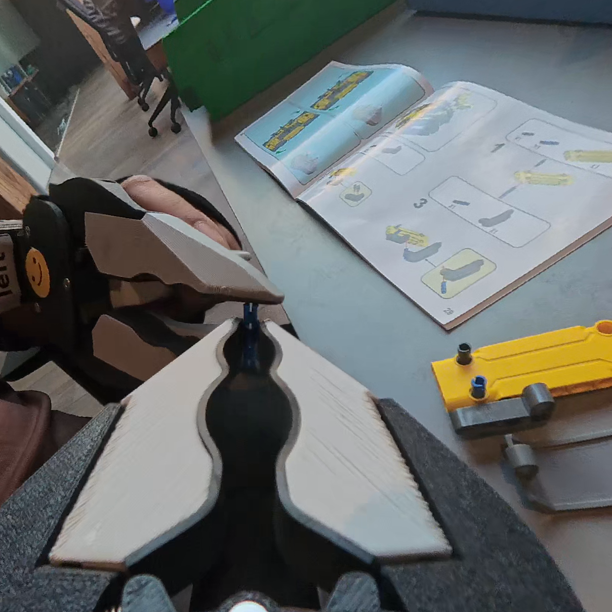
Seen from the camera, of the spot at pixel x=593, y=220 and the spot at pixel x=573, y=0 the further one is the spot at pixel x=573, y=0.
The spot at pixel x=10, y=43 has a depth from the camera of 494.5 centimeters.
The spot at pixel x=37, y=308 lies at roughly 20.8 centimeters from the camera.
The direct distance between the spot at pixel x=10, y=43 and the spot at pixel x=602, y=402 works out to 677.9 centimeters.
The 3D distance between the spot at pixel x=130, y=484 and the spot at pixel x=573, y=0 comes to 38.2 centimeters.
The camera depth at the spot at pixel x=55, y=405 is 129.0 centimeters.
From the spot at pixel x=55, y=405 to the spot at pixel x=593, y=220 it is 152.6 centimeters.
The depth gap between the spot at pixel x=130, y=484 and the farther spot at pixel x=602, y=402 is 9.0 centimeters.
